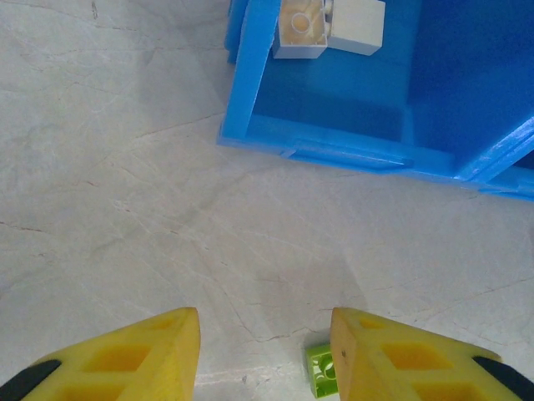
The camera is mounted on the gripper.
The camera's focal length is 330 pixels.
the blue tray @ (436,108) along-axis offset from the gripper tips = 16.9 cm
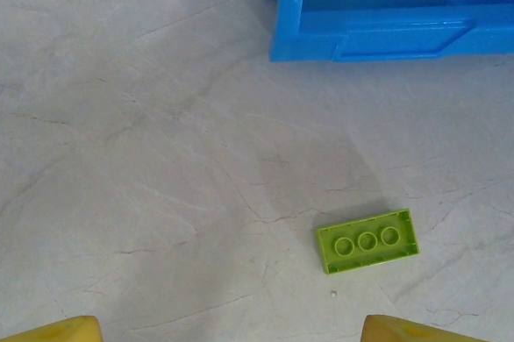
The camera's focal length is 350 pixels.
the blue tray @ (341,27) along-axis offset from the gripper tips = 14.6 cm
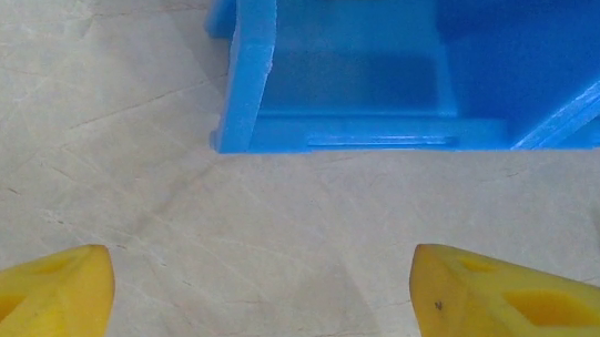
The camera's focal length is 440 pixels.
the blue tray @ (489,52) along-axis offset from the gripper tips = 14.2 cm
